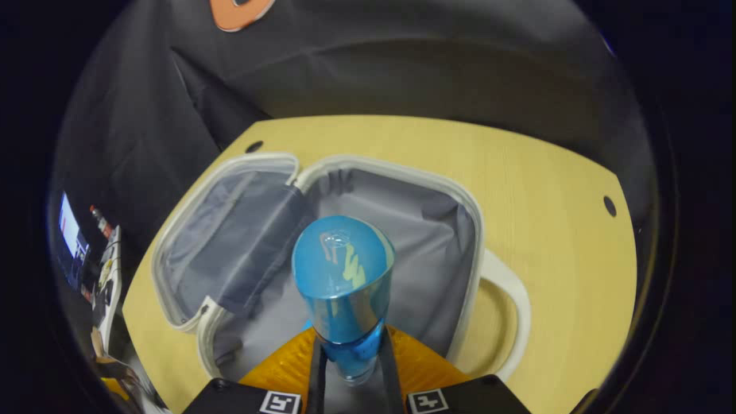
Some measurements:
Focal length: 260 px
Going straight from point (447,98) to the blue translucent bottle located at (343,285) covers 0.525 m.
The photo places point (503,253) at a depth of 0.297 m.
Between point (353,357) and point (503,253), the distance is 0.271 m.
